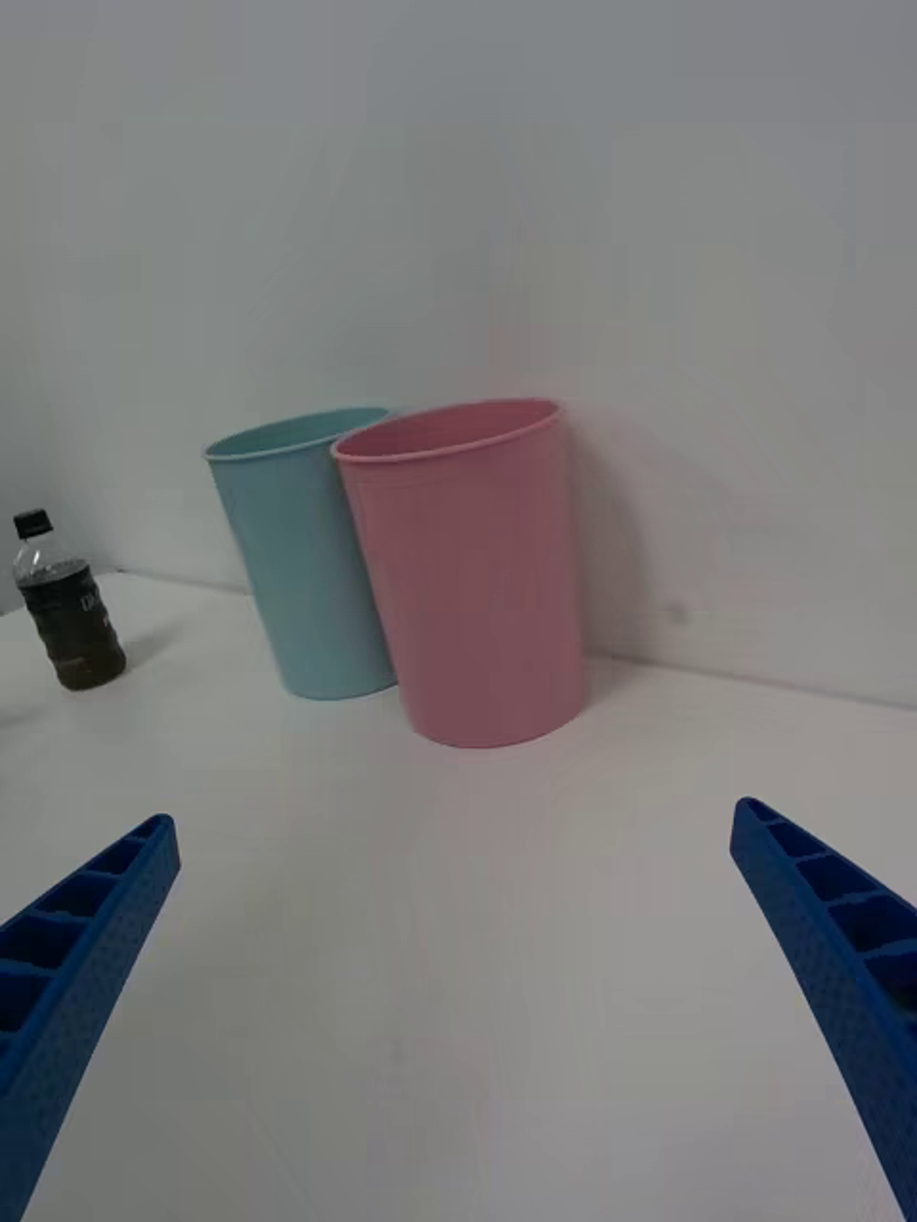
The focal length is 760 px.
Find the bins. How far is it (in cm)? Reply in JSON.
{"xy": [295, 556], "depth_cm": 58.8}
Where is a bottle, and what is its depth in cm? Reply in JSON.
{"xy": [58, 596], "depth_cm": 74.0}
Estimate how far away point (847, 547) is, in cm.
48.2
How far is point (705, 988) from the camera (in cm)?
33.9
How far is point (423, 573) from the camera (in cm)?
48.9
